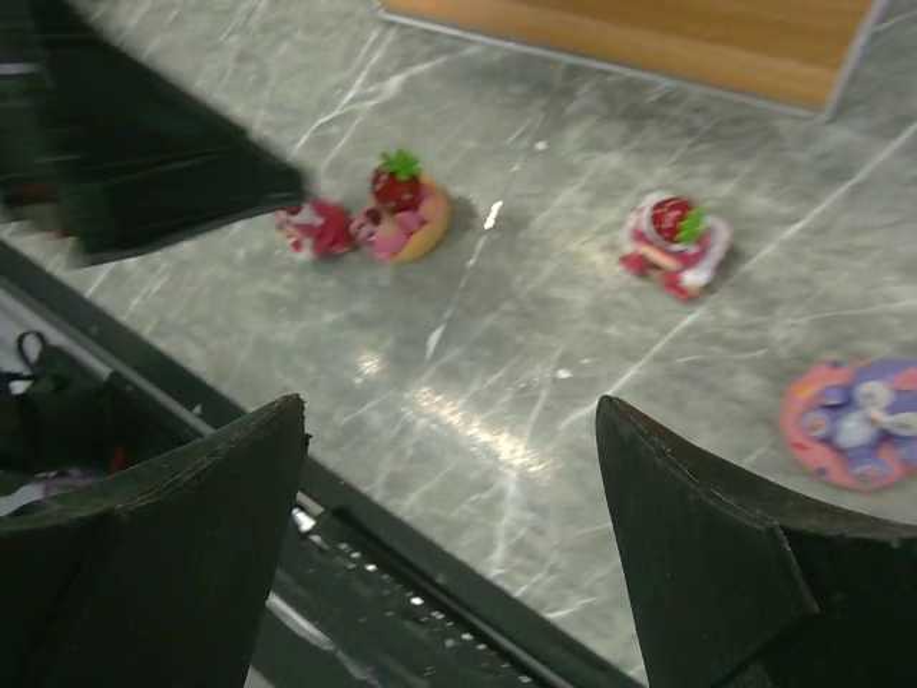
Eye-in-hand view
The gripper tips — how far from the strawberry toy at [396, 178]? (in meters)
The gap is 0.215m.
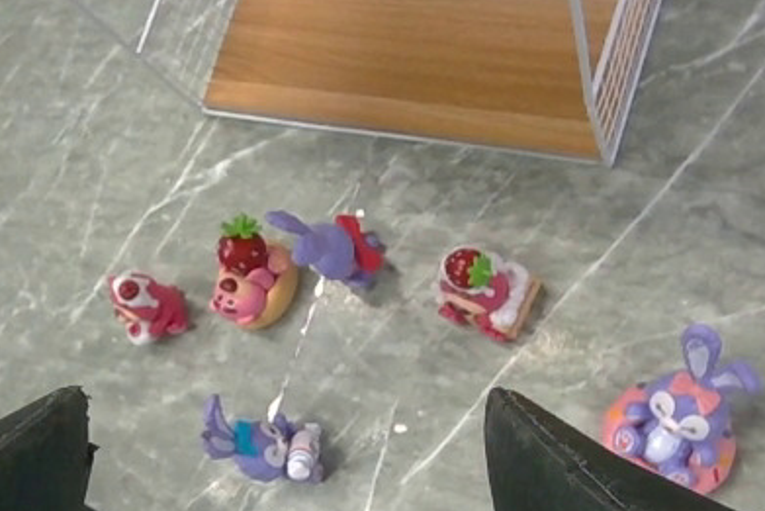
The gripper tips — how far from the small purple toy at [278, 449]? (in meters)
The gap is 0.308m.
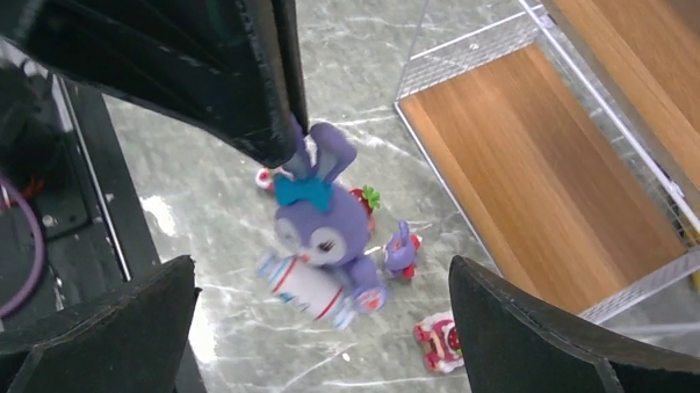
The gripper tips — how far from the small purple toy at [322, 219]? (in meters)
The gap is 0.019m.
